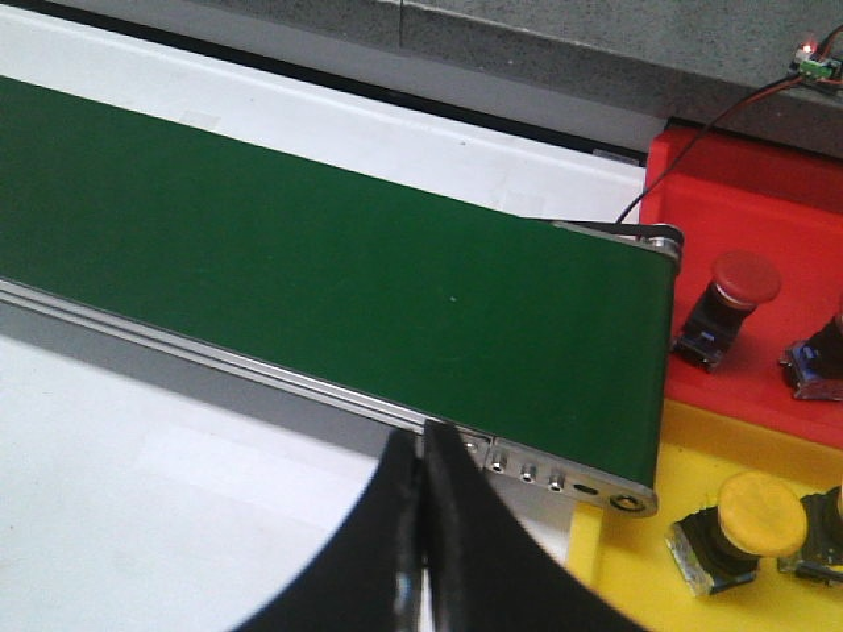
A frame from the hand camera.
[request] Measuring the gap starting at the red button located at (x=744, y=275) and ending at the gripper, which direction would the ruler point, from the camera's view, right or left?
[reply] Left
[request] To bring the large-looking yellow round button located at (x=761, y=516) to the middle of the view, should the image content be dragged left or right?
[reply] Left
